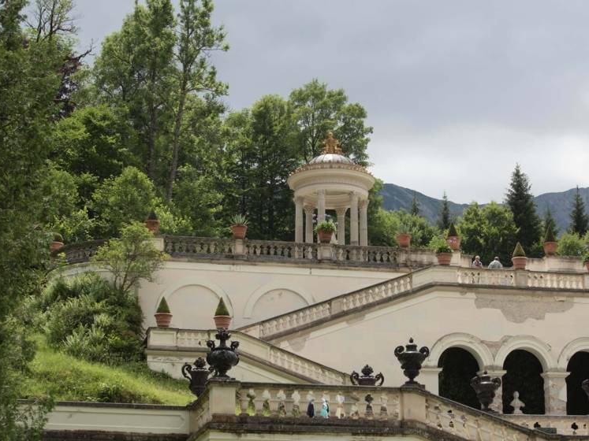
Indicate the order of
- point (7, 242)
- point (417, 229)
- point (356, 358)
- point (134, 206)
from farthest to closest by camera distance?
point (417, 229) → point (134, 206) → point (356, 358) → point (7, 242)

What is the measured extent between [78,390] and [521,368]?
656 inches

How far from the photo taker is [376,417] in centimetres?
2052

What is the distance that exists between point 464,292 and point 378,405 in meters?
15.1

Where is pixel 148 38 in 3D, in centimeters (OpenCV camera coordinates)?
(-721, -898, 5352)

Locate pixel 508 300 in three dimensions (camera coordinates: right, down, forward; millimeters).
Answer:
(7070, 2638, 35608)

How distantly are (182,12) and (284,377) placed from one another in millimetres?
28261

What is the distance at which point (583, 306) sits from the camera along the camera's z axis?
119 ft

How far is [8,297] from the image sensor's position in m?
17.9

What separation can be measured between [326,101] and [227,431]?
43.3 m

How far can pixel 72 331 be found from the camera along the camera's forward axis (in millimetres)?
30716

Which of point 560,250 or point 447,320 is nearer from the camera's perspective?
point 447,320

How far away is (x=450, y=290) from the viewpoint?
1388 inches

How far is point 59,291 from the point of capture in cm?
3386

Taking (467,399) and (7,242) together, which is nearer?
(7,242)

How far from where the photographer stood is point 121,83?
185 feet

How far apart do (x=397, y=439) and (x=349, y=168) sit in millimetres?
21731

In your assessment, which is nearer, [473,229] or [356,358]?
[356,358]

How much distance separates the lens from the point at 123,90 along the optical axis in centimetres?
5638

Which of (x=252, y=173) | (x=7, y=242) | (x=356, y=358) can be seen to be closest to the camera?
(x=7, y=242)

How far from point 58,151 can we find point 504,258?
1182 inches

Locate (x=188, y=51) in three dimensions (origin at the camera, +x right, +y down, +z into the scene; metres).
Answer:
(-5.19, -8.31, 53.16)

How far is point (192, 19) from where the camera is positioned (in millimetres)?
53161
